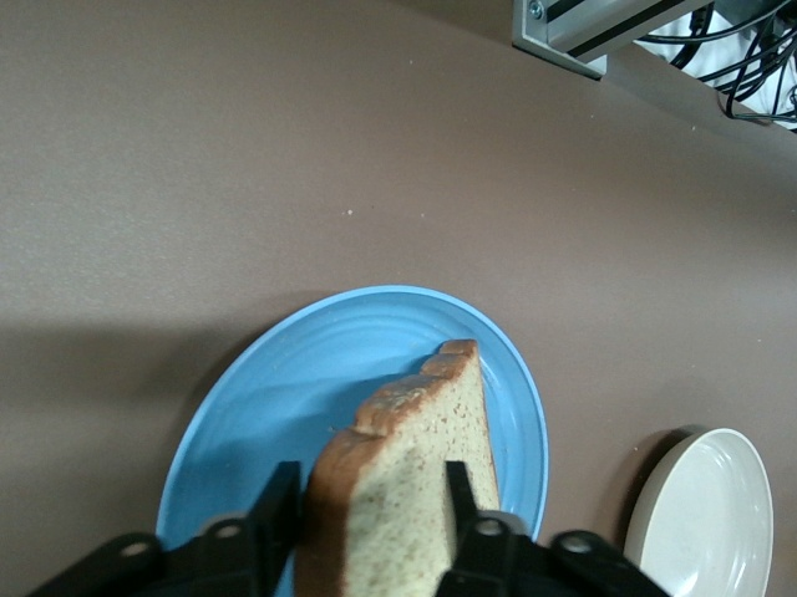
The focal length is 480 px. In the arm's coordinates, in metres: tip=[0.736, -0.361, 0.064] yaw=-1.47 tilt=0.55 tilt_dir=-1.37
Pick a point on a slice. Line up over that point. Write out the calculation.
Slice: at (377, 537)
Going straight down, the gripper lands at: (372, 485)
Error right in the image ≈ -0.005 m
Error up in the image ≈ -0.012 m
Image right, in the arm's axes = (cos(yaw), sin(yaw)) = (cos(-1.47), sin(-1.47)) = (0.101, -0.995)
Image up, in the arm's axes = (-sin(yaw), cos(yaw)) = (0.995, 0.101)
Move = error right * image right + error up * image up = -0.005 * (0.101, -0.995) + (-0.012) * (0.995, 0.101) = (-0.012, 0.004) m
New position = tip + move = (0.736, -0.361) + (-0.012, 0.004) = (0.724, -0.357) m
Length of the move = sqrt((-0.012)^2 + 0.004^2) = 0.013 m
Lined up already (within 0.02 m)? 0.013 < 0.02, so yes
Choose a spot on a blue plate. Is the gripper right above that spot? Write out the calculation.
Blue plate: at (294, 388)
Going straight down, the gripper lands at: (372, 485)
Error right in the image ≈ -0.004 m
Error up in the image ≈ 0.021 m
Image right, in the arm's axes = (cos(yaw), sin(yaw)) = (cos(-1.47), sin(-1.47)) = (0.101, -0.995)
Image up, in the arm's axes = (-sin(yaw), cos(yaw)) = (0.995, 0.101)
Move = error right * image right + error up * image up = -0.004 * (0.101, -0.995) + 0.021 * (0.995, 0.101) = (0.020, 0.006) m
New position = tip + move = (0.736, -0.361) + (0.020, 0.006) = (0.756, -0.355) m
Length of the move = sqrt(0.020^2 + 0.006^2) = 0.021 m
Lined up (within 0.02 m)? 0.021 >= 0.02, so no
